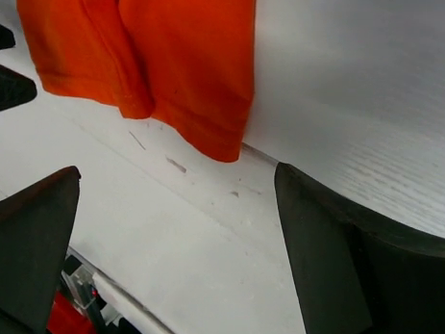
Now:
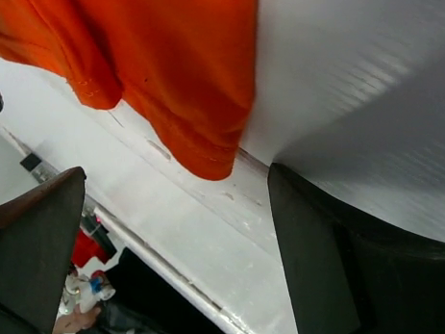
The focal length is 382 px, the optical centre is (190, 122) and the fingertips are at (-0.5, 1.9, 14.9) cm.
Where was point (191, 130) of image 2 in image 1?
[208, 124]
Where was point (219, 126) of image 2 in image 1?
[229, 116]
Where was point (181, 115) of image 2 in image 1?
[201, 113]
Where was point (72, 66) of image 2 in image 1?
[122, 82]
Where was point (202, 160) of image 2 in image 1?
[216, 145]
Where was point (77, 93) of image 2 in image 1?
[122, 106]
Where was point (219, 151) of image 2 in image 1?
[229, 135]
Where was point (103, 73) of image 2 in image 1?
[142, 91]
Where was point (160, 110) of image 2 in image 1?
[185, 113]
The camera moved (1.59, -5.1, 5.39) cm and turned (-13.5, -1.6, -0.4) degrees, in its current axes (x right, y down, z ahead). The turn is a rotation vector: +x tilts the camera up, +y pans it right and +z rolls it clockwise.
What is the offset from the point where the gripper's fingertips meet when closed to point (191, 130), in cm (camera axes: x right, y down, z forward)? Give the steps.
Same point in image 1: (208, 124)
Lens distortion: small
Corrected for the turn = (208, 124) rotated by (13.5, 1.6, 0.4) degrees = (220, 32)
Shift in y = 32 - 130 = -98 px
Pixels from centre = 32 - 122 = -90 px
Depth = (focal length * move down - pixels from centre * move ahead) / shift = (382 * (-5.1) - (-90) * 5.39) / (-98) = (-1948.2 - (-485.1)) / (-98) = -1463.1 / (-98) = 14.9 cm
Right of the camera = (x - centre x) * depth / focal length = (191 - 190) * 14.9 / 382 = 0.0 cm
Down from the camera = (y - centre y) * depth / focal length = (130 - 122) * 14.9 / 382 = 0.3 cm
Offset = (right, down, depth) - fingertips = (0.0, 0.3, 14.9) - (-0.5, 1.9, 14.9) = (0.5, -1.6, 0.0) cm
Would closing now pinch that exact spot? maybe
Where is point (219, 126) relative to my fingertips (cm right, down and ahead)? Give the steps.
Same point in image 1: (229, 116)
Lens distortion: small
Corrected for the turn = (229, 116) rotated by (13.5, 1.6, 0.4) degrees = (242, 24)
Shift in y = 24 - 126 = -102 px
Pixels from centre = 24 - 122 = -98 px
Depth = (focal length * move down - pixels from centre * move ahead) / shift = (382 * (-5.1) - (-98) * 5.39) / (-102) = (-1948.2 - (-528.22)) / (-102) = -1419.98 / (-102) = 13.9 cm
Right of the camera = (x - centre x) * depth / focal length = (219 - 190) * 13.9 / 382 = 1.1 cm
Down from the camera = (y - centre y) * depth / focal length = (126 - 122) * 13.9 / 382 = 0.1 cm
Offset = (right, down, depth) - fingertips = (1.1, 0.1, 13.9) - (-0.5, 1.9, 14.9) = (1.6, -1.8, -1.0) cm
Would closing now pinch that exact spot? no
